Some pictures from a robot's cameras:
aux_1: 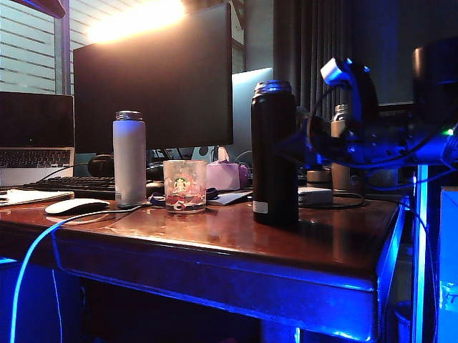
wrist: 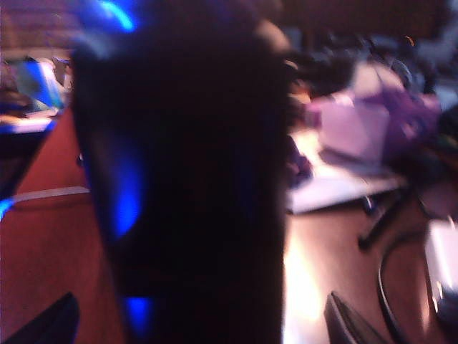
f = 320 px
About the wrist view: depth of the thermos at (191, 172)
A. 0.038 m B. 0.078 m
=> B. 0.078 m
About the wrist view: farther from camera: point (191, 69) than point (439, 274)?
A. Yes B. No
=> B. No
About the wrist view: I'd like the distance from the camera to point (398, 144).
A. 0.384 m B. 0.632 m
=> A. 0.384 m
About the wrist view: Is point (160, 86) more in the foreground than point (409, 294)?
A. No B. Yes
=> B. Yes
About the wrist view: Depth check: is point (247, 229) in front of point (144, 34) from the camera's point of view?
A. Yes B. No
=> B. No
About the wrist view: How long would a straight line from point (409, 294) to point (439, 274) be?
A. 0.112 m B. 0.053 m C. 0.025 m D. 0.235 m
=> C. 0.025 m
